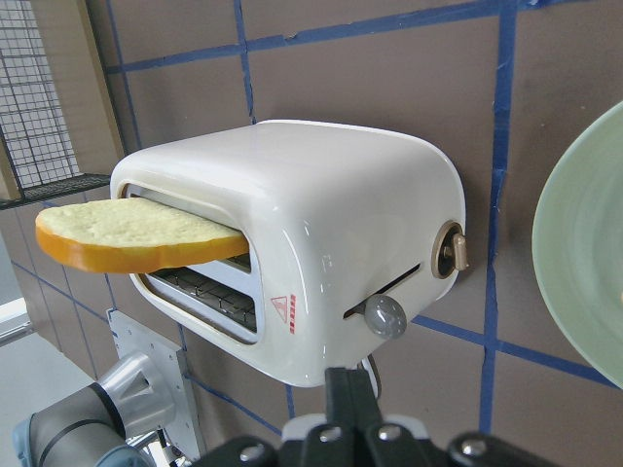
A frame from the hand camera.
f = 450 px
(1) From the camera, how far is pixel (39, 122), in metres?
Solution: 0.746 m.
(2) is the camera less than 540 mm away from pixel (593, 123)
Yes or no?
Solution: Yes.
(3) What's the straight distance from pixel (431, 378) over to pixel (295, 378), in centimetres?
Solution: 19.3 cm.
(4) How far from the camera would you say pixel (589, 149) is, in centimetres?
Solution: 24.8 cm.
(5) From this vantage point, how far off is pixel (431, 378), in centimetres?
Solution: 40.0 cm.
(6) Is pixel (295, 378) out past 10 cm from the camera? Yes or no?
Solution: Yes.
